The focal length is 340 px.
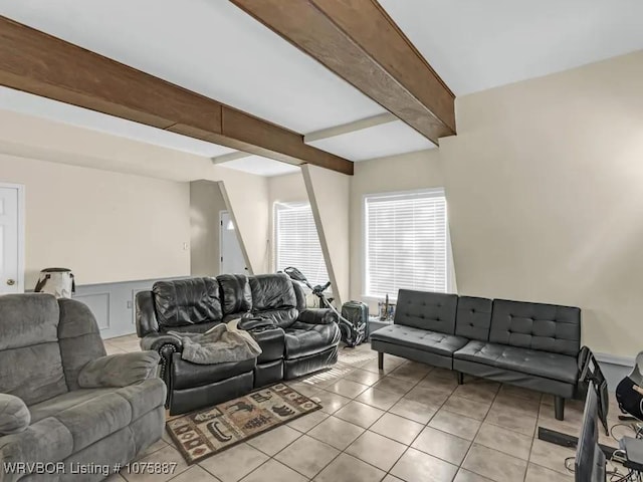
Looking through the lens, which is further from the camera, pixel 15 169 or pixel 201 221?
pixel 201 221

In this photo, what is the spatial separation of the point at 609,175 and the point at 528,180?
0.56 meters

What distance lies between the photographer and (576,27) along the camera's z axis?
212 centimetres

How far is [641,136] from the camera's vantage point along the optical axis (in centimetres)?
252

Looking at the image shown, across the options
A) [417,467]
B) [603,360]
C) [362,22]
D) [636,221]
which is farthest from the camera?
[603,360]

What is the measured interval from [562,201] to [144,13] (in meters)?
3.47

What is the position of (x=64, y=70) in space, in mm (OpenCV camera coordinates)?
(-1720, -1141, 2252)

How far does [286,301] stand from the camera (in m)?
4.54

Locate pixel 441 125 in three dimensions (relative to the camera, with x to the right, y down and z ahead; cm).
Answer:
(106, -102, 296)

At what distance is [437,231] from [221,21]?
3618 millimetres

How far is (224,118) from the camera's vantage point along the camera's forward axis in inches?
130

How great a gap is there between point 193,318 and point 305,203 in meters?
3.08

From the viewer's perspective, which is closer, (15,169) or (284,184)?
(15,169)

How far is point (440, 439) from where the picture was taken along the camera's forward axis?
2572 millimetres

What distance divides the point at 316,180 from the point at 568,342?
3.44 metres

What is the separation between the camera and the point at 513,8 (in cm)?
194

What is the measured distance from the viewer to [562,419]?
2.81 meters

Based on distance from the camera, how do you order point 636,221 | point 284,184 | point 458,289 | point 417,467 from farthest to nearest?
point 284,184, point 458,289, point 636,221, point 417,467

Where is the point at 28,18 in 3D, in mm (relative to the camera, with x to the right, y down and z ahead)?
(-1748, -1329, 2006)

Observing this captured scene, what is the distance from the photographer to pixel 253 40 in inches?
88.0

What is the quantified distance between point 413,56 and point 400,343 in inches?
110

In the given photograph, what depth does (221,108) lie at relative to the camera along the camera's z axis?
329 cm

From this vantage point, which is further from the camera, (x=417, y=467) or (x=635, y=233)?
(x=635, y=233)
